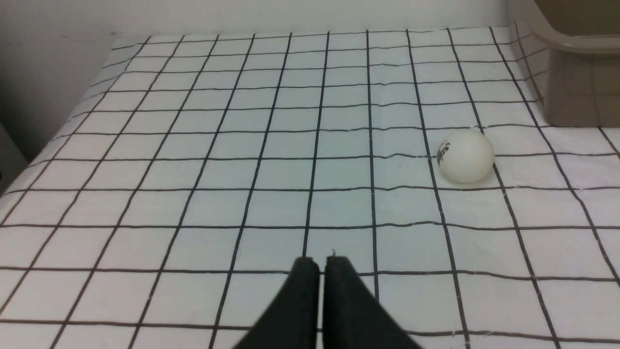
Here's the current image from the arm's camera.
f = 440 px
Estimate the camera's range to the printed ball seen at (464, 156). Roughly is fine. It's roughly 31 centimeters from the lens.
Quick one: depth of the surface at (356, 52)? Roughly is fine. I'd estimate 49 centimeters.
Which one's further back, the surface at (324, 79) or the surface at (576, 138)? The surface at (324, 79) is further away.
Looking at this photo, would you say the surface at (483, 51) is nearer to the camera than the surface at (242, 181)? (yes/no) no
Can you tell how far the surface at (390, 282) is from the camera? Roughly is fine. Estimated at 27 centimeters.
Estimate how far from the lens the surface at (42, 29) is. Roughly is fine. Roughly 56 centimeters.
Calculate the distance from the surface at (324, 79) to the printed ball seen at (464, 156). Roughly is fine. About 19 centimeters.
